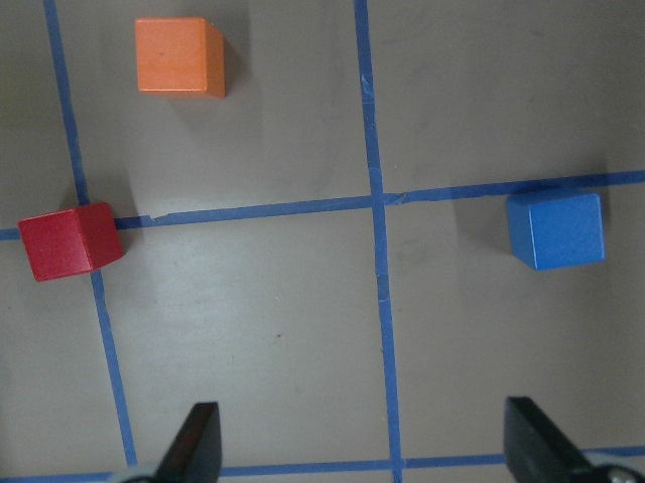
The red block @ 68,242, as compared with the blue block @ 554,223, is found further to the left in the image.
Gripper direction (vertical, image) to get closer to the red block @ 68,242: up.
